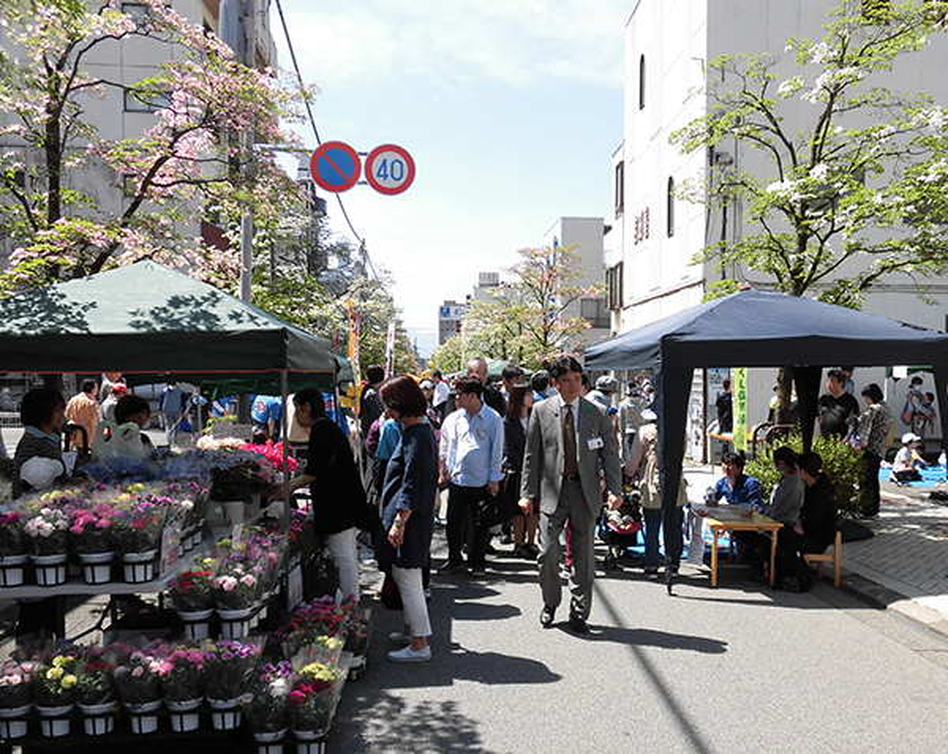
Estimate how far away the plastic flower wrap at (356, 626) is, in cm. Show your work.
Opposite edges: (355, 603), (357, 656)
Real size ≈ 34.7 cm
Size in the image = √((357 - 355)² + (656 - 603)²) = 53 px
Focal length ≈ 710 px
Depth = focal length · real size / size in the image = 710 · 34.7 / 53 = 464.8 cm
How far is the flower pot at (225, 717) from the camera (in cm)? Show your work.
Opposite edges: (211, 715), (241, 715)
Real size ≈ 15.5 cm
Size in the image = 241 - 211 = 30 px
Depth = focal length · real size / size in the image = 710 · 15.5 / 30 = 366.8 cm
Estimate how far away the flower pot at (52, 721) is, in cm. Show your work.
Opposite edges: (36, 708), (73, 708)
Real size ≈ 18.0 cm
Size in the image = 73 - 36 = 37 px
Depth = focal length · real size / size in the image = 710 · 18.0 / 37 = 345.4 cm
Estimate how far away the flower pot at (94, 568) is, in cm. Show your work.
Opposite edges: (79, 556), (113, 556)
Real size ≈ 18.1 cm
Size in the image = 113 - 79 = 34 px
Depth = focal length · real size / size in the image = 710 · 18.1 / 34 = 378.0 cm
